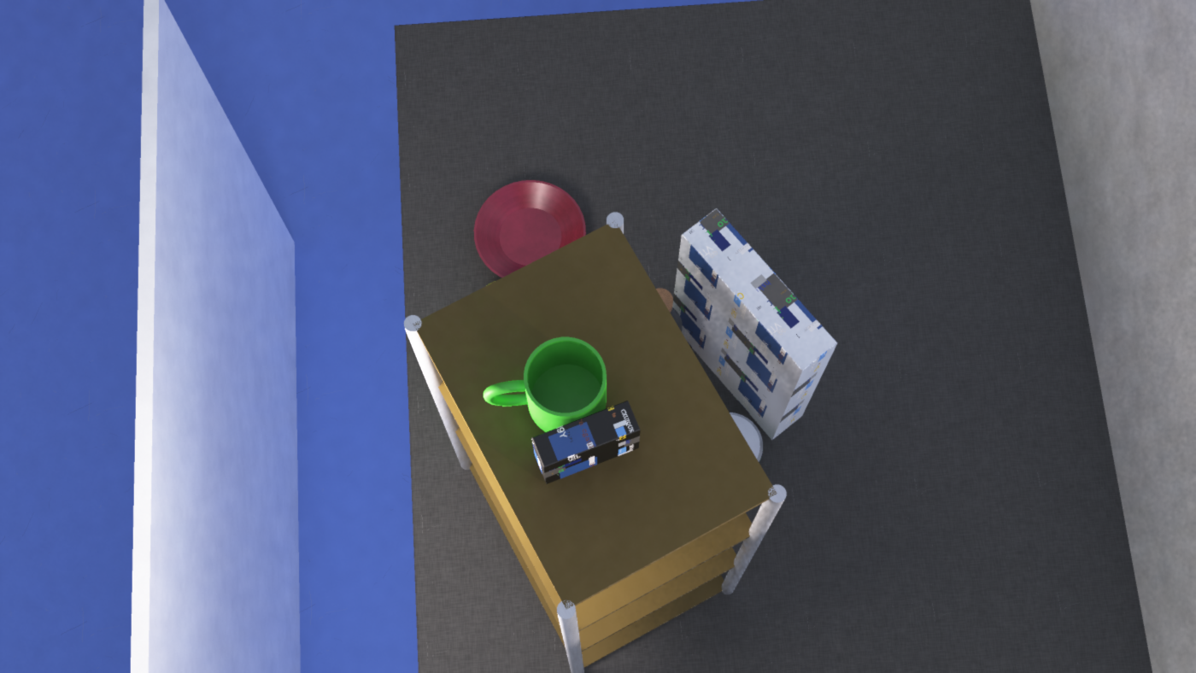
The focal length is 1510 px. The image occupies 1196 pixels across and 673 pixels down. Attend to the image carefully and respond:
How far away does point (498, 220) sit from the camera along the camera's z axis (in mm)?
2007

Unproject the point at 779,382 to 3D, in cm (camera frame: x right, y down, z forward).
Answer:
(20.7, 5.2, 172.5)

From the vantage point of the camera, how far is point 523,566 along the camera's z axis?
186.6 centimetres

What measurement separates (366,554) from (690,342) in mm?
982

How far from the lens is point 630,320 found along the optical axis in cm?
137.5

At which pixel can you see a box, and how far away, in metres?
[586,441], 1.272 metres

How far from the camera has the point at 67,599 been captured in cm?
266.2

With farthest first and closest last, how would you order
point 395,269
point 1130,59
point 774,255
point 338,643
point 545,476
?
point 395,269, point 338,643, point 774,255, point 1130,59, point 545,476

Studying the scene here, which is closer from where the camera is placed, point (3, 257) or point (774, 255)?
point (774, 255)

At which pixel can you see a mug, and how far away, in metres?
(557,383), 1.353 metres

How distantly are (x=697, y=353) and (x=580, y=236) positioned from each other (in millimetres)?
218

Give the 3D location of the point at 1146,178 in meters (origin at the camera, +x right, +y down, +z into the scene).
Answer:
(0.630, -0.181, 1.741)

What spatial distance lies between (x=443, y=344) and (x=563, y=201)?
66.9 cm

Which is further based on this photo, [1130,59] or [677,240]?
[677,240]

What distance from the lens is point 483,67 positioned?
2.08m

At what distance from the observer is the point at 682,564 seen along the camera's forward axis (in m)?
1.49

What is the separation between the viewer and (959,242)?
6.569 ft

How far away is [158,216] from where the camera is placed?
1.91 m

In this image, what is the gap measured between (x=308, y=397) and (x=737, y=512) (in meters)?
1.59
